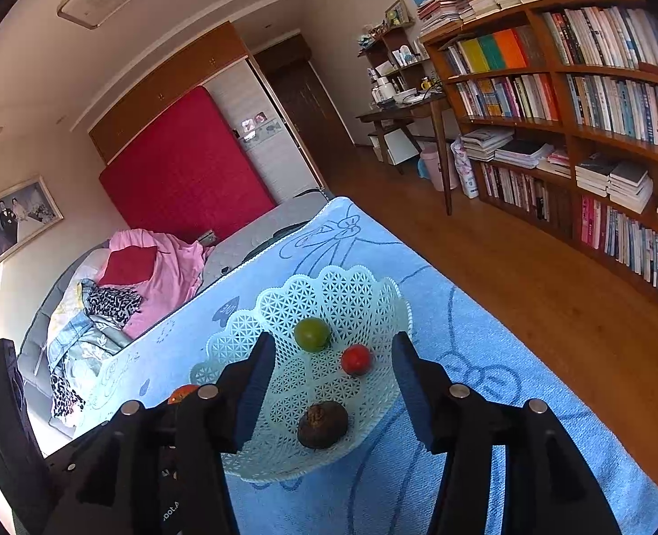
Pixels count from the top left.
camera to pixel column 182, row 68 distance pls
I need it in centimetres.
Around 235.4 centimetres.
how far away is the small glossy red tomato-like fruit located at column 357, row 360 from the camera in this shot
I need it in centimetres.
Around 21.5 centimetres.
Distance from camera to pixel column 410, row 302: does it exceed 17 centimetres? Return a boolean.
True
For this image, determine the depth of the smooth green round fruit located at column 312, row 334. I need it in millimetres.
Around 260 millimetres.
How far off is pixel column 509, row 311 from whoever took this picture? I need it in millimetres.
Around 917 millimetres.
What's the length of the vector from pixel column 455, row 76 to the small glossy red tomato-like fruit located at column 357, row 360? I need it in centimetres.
Around 164.6 centimetres.
